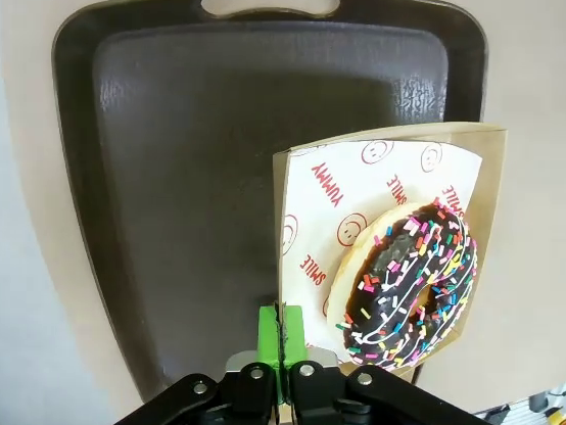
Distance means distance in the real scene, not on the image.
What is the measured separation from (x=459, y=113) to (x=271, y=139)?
0.136 m

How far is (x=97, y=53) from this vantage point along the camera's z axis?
218 mm

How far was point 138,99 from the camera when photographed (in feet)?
0.772

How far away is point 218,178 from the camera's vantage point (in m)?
0.263

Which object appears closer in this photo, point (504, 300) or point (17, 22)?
point (17, 22)

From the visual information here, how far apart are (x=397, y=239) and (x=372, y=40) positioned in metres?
0.153

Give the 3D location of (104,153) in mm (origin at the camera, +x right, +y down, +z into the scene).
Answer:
(-131, -43, 249)

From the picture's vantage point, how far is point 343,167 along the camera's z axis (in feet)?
0.444

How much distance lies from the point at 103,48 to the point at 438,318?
265mm

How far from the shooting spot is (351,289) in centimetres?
14.0

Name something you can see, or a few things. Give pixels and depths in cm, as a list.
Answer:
- carried box [390,169]: 14.4 cm
- boxed chocolate donut [411,282]: 14.7 cm

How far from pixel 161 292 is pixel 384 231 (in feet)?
0.748

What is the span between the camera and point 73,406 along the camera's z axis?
1.708 metres

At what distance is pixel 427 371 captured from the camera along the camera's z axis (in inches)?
14.72

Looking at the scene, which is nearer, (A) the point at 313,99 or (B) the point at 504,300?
(A) the point at 313,99

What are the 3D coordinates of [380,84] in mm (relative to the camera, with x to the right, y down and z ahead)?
(67, -88, 238)

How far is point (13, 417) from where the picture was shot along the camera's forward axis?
5.995ft

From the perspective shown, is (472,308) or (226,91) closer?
(226,91)
